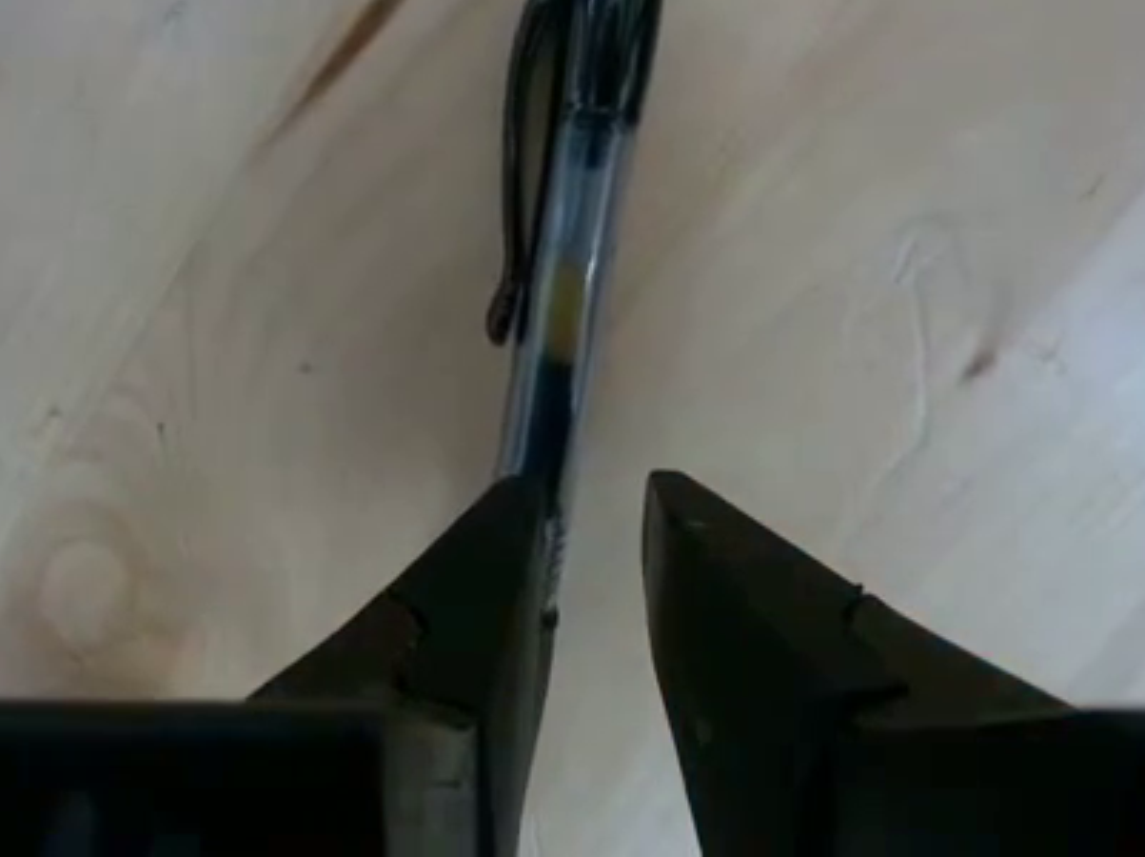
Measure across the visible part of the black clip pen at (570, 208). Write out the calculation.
True size ≈ 1.2 cm
Edges: (503, 196), (615, 217)
Size in the image = √((615 − 503)² + (217 − 196)²) = 114 px
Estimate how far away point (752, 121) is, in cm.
9.4
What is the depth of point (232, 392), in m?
0.099
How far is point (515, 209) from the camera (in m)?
0.094
